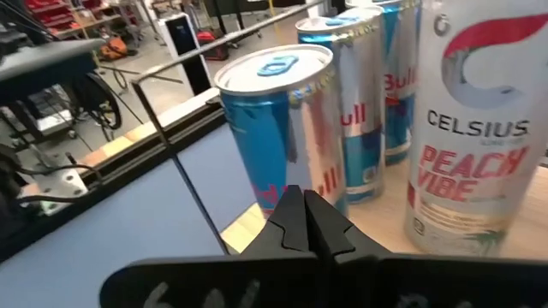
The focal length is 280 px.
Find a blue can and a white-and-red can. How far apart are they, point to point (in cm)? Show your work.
Blue can: pixel (347, 33), depth ≈ 15.2 cm
White-and-red can: pixel (480, 129), depth ≈ 11.1 cm
Offset across the image ≈ 7.2 cm
Depth offset = 15.2 - 11.1 = 4.1 cm
Distance = √(offset across the image² + depth offset²) = √(7.2² + 4.1²) = 8.3 cm
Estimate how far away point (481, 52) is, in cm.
9.6
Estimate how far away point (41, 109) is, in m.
2.965
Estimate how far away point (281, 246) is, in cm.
6.2
